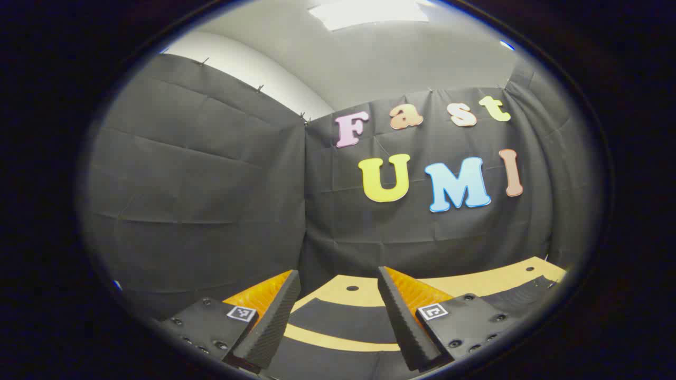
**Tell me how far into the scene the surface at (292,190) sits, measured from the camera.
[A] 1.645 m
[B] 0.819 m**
A

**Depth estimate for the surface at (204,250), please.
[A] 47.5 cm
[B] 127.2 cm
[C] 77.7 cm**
C

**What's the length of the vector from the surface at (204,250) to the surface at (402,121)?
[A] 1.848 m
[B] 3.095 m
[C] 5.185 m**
A

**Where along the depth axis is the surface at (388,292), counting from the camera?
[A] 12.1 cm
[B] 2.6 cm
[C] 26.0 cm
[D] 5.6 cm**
A

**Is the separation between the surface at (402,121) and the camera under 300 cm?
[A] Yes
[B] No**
A

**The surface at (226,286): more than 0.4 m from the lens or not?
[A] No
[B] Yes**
B

